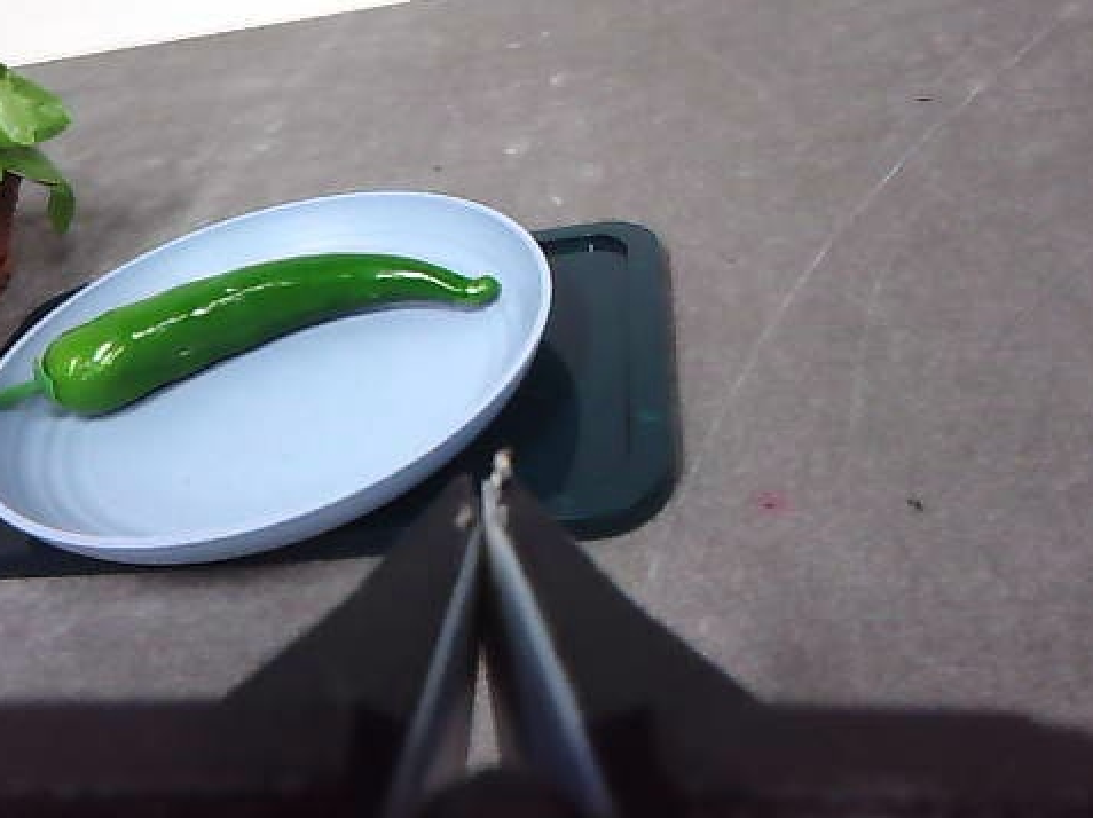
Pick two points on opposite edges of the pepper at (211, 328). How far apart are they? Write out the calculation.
True span ≈ 15.4 cm
Endpoints: (6, 387), (433, 266)
Span in the image = √((433 - 6)² + (387 - 266)²) = 444 px
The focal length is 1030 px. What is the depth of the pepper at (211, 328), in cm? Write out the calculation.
Depth = focal length · true span / span in the image = 1030 · 15.4 / 444 = 35.7 cm
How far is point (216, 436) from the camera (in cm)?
34.7
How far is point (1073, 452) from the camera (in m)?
0.273
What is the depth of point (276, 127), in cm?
59.0
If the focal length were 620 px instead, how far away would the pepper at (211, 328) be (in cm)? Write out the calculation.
Depth = focal length · true span / span in the image = 620 · 15.4 / 444 = 21.5 cm
